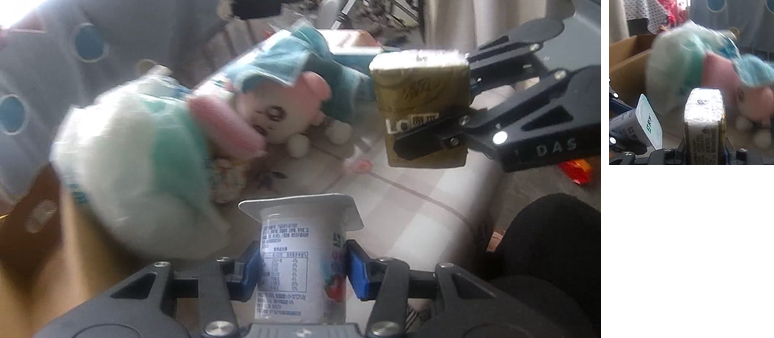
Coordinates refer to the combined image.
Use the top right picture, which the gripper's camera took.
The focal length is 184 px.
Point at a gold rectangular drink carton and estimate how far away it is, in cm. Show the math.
Pixel: (704, 137)
Edge pixels: (685, 140), (724, 140)
Size in the image = 724 - 685 = 39 px
Physical size ~ 2.2 cm
Distance = focal length * physical size / size in the image = 184 * 2.2 / 39 = 10.4 cm
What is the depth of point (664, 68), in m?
0.281
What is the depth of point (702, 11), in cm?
169.4
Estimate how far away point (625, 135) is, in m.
0.169
